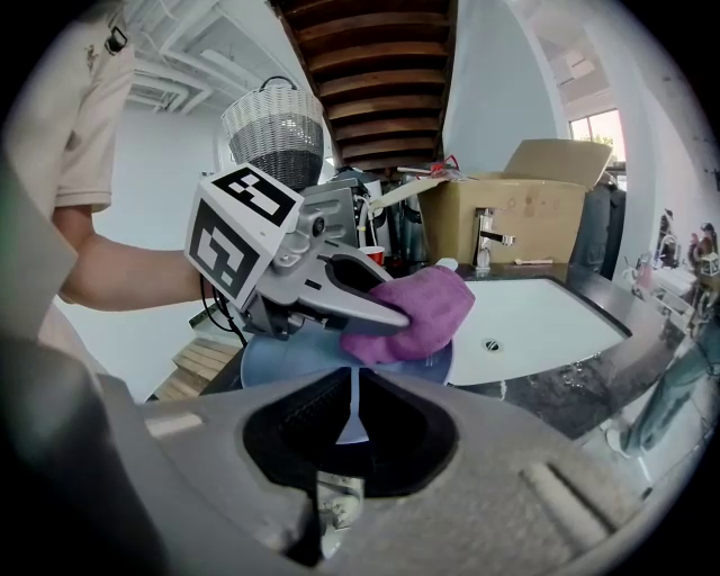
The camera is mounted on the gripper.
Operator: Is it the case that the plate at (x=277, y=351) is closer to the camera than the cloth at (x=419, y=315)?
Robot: no
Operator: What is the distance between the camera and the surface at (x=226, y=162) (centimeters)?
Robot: 155.0 centimeters or so.
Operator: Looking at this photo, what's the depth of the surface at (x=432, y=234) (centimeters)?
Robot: 63.6 centimeters from the camera.
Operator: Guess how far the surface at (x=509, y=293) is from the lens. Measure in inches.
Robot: Roughly 12.6 inches from the viewpoint.
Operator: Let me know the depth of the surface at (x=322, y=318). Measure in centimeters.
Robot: Estimated at 13.8 centimeters.
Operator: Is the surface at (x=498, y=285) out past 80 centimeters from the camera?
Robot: no
